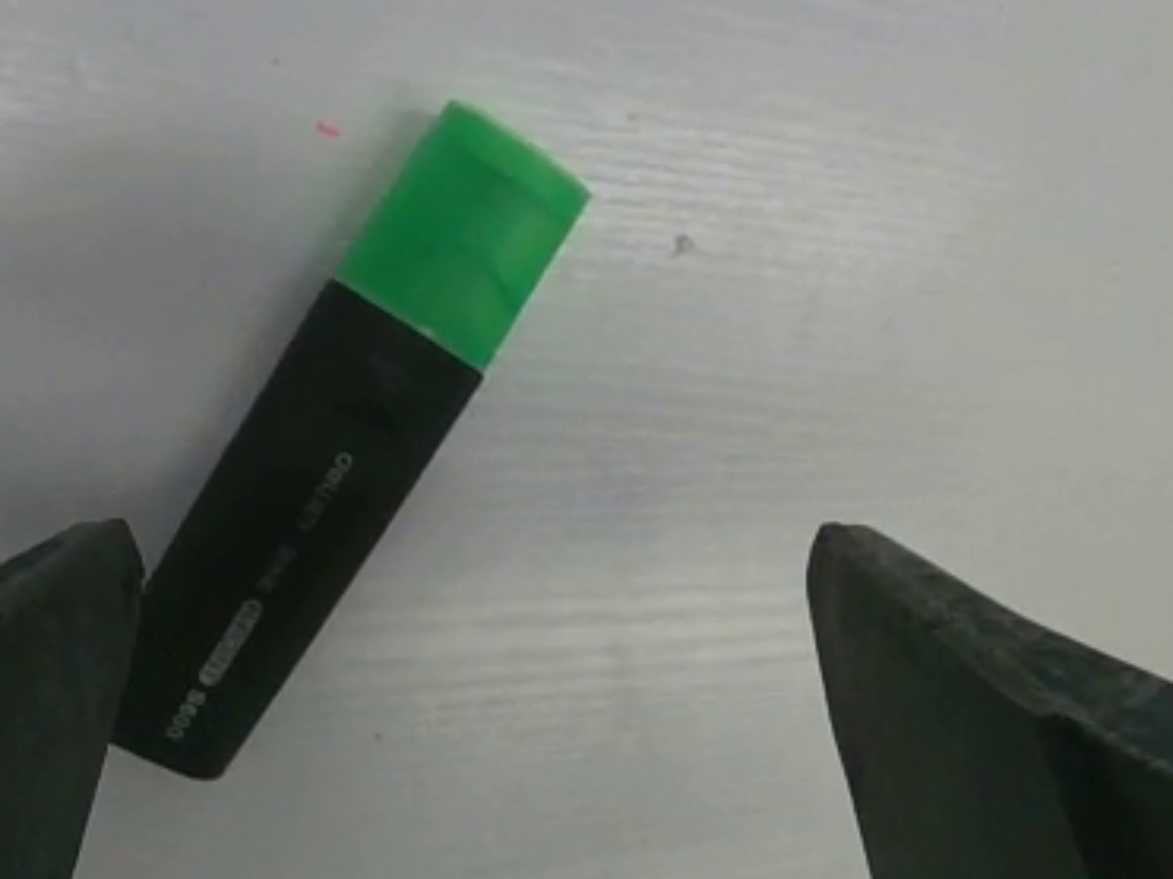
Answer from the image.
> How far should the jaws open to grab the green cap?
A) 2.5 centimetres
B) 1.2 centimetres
A)
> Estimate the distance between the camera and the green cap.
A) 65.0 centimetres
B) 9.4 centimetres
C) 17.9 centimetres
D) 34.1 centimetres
C)
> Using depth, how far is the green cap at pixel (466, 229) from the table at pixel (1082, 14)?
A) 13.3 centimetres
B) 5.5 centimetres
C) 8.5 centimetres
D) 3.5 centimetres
A)
